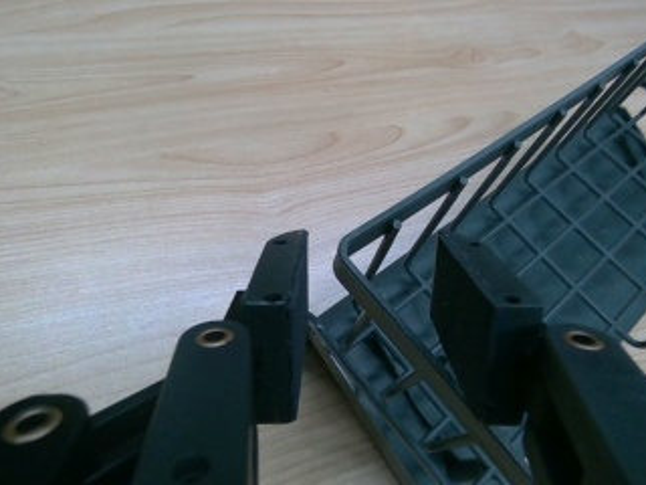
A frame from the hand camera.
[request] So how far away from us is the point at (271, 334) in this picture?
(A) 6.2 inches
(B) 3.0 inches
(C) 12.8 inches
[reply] B
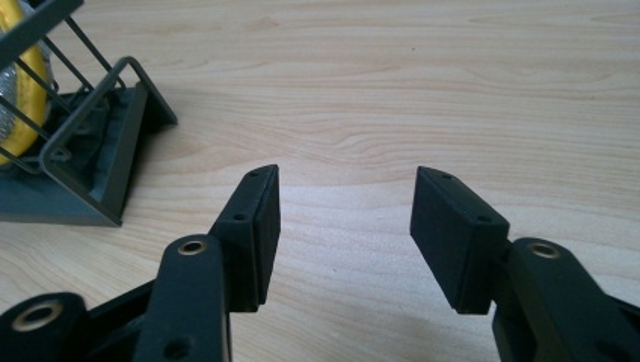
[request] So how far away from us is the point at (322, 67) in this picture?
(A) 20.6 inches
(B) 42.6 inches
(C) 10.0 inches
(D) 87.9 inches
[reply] C
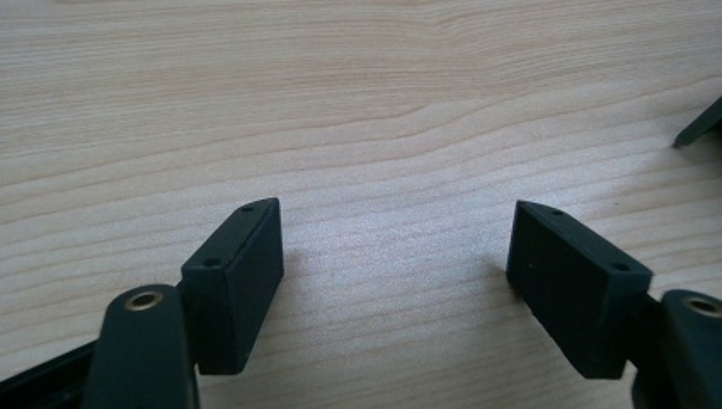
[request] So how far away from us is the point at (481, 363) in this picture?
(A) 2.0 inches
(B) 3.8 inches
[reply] B
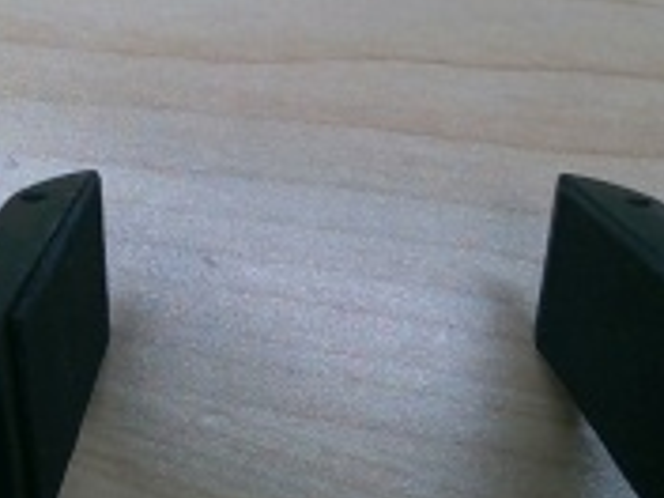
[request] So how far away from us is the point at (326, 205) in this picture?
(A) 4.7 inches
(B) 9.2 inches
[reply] A
